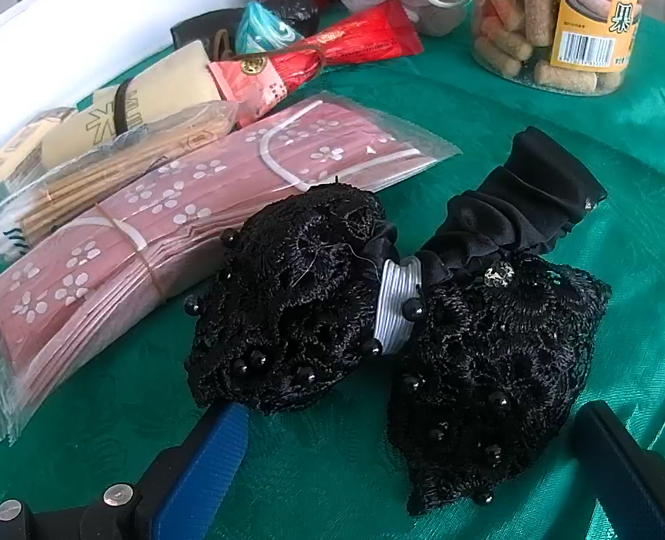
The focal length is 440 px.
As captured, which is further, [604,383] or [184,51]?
[184,51]

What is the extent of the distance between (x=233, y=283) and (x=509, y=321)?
0.067 meters

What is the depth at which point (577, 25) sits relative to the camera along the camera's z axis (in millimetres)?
172

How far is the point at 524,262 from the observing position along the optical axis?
0.100 m

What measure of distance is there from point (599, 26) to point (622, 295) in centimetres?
15.0

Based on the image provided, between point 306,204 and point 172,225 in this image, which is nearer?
point 306,204

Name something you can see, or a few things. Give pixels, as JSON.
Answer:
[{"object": "black lace hair bow", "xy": [397, 326]}]

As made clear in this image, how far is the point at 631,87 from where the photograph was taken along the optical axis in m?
0.209

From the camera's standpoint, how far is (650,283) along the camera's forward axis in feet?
0.402

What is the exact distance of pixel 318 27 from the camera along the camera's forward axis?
0.284 meters

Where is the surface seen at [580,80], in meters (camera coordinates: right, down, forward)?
(0.132, -0.108, 0.196)

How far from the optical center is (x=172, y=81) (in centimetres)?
21.0

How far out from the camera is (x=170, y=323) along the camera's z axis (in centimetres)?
14.2

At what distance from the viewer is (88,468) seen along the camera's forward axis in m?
0.111

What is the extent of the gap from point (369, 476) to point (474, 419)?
0.105ft

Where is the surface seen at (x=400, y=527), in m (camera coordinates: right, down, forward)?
(0.015, 0.063, 0.092)

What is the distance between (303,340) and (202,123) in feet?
0.436
